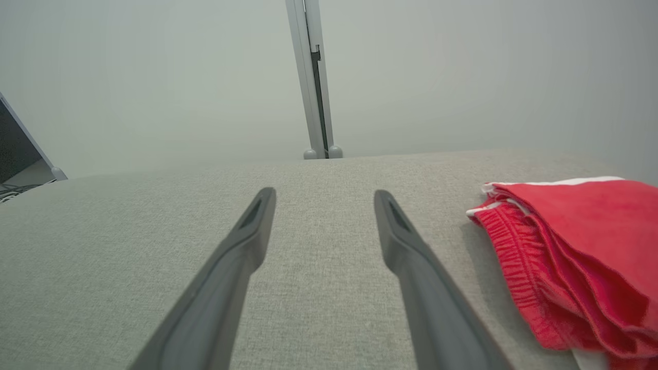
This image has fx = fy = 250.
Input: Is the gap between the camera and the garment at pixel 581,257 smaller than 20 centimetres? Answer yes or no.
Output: yes
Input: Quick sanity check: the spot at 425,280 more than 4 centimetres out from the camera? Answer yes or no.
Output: yes
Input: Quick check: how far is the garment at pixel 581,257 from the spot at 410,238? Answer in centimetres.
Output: 12.3 centimetres
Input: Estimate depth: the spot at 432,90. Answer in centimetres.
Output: 59.8 centimetres
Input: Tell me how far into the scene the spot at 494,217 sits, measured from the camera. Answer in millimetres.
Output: 185 millimetres
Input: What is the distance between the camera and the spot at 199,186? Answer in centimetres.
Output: 36.9 centimetres
